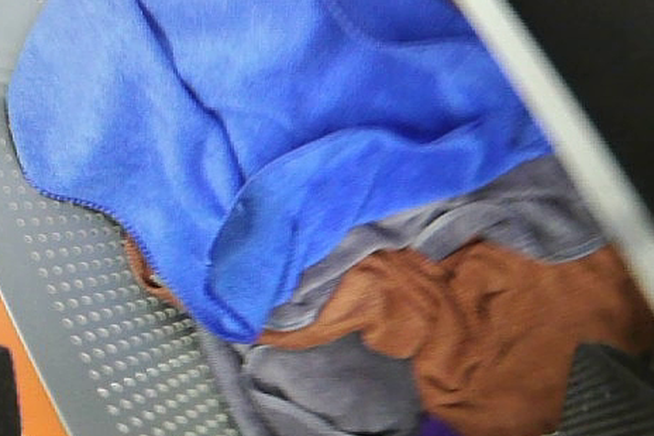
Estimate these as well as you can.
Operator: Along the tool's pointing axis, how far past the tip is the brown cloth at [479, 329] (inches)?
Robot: 8.2 inches
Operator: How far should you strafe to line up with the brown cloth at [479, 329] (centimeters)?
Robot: 9.8 centimeters to the right
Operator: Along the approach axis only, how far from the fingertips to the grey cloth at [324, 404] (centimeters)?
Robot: 21.6 centimeters
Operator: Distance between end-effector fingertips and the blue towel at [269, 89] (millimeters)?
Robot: 259 millimeters
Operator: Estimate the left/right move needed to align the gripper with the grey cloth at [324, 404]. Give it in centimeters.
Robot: 2.0 centimeters to the right
